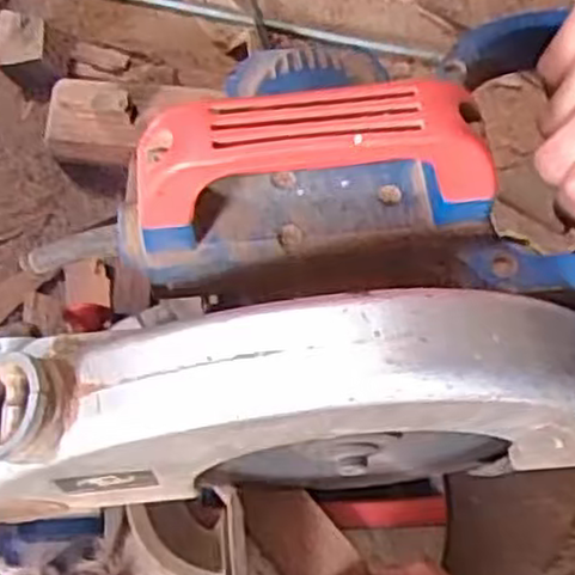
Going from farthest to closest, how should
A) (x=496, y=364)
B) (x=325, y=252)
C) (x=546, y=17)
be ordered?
(x=546, y=17)
(x=325, y=252)
(x=496, y=364)

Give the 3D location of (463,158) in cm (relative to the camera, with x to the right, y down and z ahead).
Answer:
(5.9, -4.4, 30.6)

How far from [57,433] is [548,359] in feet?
0.549

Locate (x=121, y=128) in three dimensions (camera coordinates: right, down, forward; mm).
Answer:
(-102, -98, 541)

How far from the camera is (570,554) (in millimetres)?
515

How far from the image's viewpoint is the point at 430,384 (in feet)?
0.950

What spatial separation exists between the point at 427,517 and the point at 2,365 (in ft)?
0.822

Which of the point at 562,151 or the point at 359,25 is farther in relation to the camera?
the point at 359,25

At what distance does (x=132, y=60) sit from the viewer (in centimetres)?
62.0

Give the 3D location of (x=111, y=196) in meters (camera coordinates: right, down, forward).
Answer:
(-0.116, -0.060, 0.584)

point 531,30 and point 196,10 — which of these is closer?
point 531,30

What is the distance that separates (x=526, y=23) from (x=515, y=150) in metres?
0.235

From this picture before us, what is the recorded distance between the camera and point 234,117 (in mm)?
299

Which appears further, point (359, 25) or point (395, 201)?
point (359, 25)

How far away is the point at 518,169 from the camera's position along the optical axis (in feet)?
1.997

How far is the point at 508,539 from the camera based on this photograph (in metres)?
0.512

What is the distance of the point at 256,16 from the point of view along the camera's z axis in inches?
25.38

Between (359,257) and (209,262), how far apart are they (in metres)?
0.057

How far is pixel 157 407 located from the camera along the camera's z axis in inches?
11.78

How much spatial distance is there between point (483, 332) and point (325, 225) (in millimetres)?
77

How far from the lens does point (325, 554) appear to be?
1.501 ft

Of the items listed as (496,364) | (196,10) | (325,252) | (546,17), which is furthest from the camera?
(196,10)

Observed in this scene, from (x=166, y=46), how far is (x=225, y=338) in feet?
1.280
